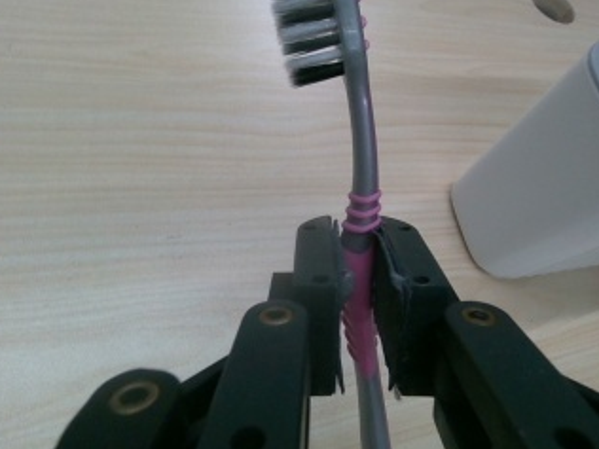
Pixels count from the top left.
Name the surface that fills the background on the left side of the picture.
A light wood-grain surface
Let me know the depth of the toothbrush seen at 359,199. I need it in centimeters.
9 centimeters
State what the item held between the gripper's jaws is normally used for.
Cleaning teeth
Could you work out the distance between the point at 38,330 and the toothbrush seen at 359,199, in centimeters?
16 centimeters
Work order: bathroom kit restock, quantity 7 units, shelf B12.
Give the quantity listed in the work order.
7 units
What's the depth of the point at 71,112 in this frame, in centimeters?
22 centimeters
How far is it from the point at 211,319 over to the point at 25,110, in centimeters?
14 centimeters
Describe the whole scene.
A dark two-fingered gripper holds a pink and grey toothbrush upright in the picture, with its bristles near the top. Behind it is a pale wood-grain surface, and a smooth light-grey or white object, possibly a cup or container, is partly visible on the right.
